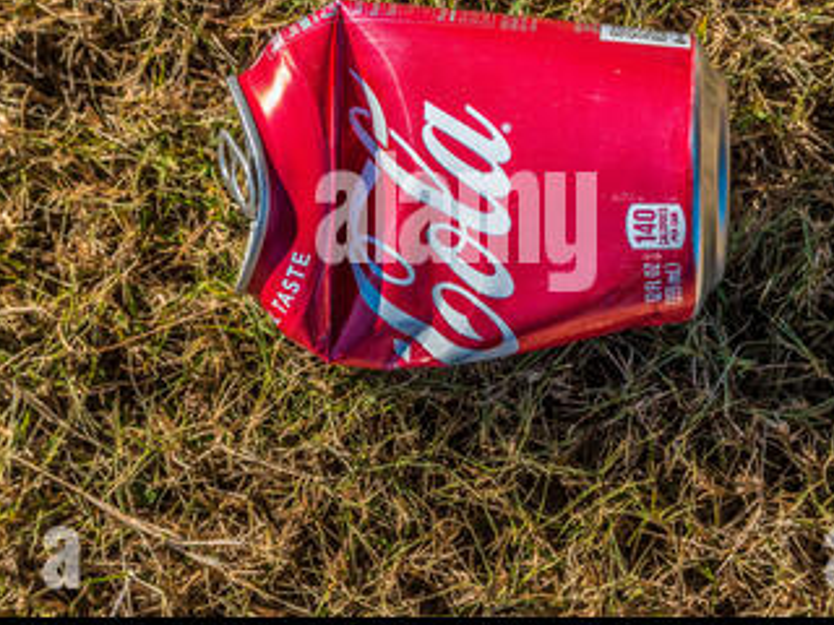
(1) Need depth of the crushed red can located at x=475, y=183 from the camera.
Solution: Maybe 23.5 cm.
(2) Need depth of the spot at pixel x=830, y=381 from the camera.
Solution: Maybe 30.7 cm.
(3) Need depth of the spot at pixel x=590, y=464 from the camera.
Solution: Maybe 30.9 cm.
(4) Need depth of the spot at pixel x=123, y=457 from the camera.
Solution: Maybe 31.6 cm.
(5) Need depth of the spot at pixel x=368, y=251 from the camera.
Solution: Maybe 24.0 cm.
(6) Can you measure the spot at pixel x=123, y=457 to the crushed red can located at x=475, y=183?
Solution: Around 14.7 cm, point to point.
